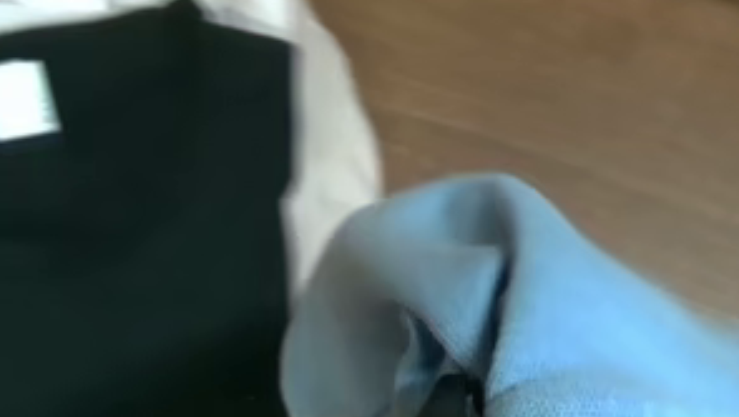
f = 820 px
Which is closer: the spot at (481, 38), the spot at (174, 79)? spot at (174, 79)
Which lies at the greater depth: the spot at (94, 337) or the spot at (69, 21)? spot at (69, 21)
Depth to the spot at (104, 111), please. Give it in m. Just the number. 0.410
What's the distance from my viewpoint to the spot at (109, 84) (m)? Just the number. 0.412
From the spot at (109, 84), how far is the spot at (481, 38) (m)? Just the number. 0.244
